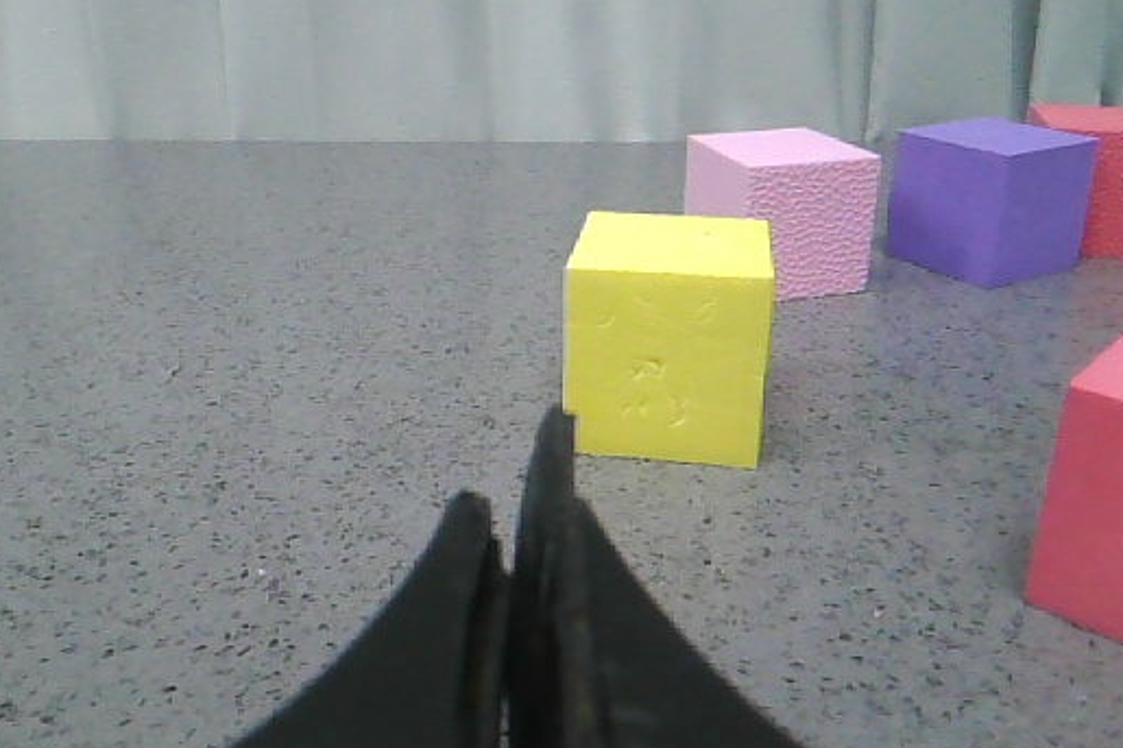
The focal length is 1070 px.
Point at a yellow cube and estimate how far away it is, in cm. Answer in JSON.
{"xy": [670, 291], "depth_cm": 31.1}
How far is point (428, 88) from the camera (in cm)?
75.3
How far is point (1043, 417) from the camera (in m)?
0.357
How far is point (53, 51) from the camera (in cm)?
75.0
